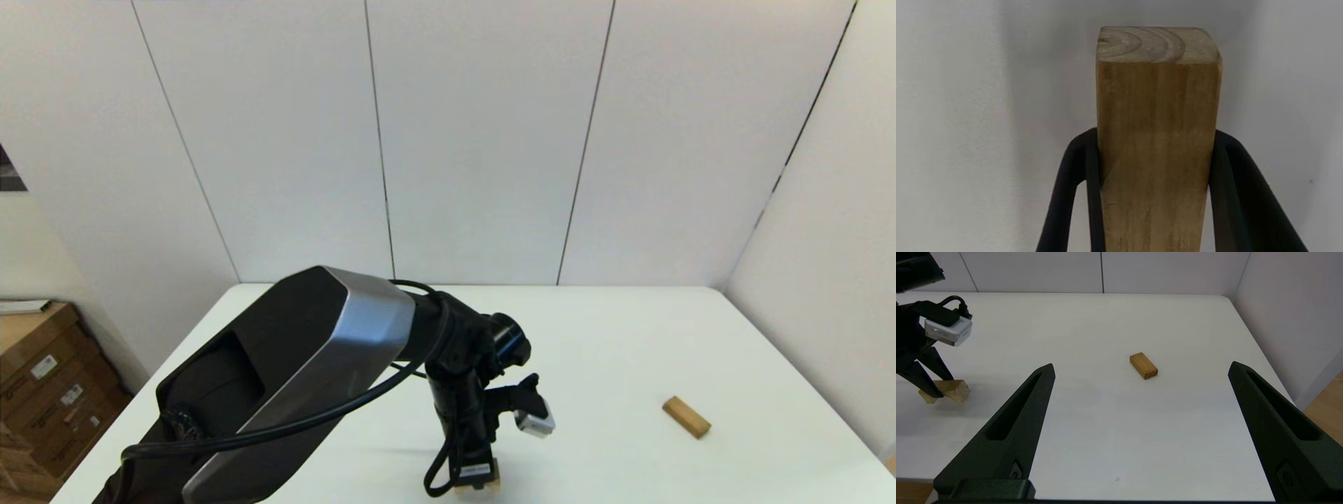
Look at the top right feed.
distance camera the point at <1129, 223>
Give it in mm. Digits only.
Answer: 120
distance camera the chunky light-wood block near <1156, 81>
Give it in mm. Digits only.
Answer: 102
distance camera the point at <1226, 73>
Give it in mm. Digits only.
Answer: 145
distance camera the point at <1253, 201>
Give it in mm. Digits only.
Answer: 99
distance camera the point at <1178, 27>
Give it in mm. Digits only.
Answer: 127
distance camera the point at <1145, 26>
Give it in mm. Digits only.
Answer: 136
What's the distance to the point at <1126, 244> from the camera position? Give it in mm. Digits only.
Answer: 123
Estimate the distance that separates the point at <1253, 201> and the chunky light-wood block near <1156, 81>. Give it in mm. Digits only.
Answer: 35
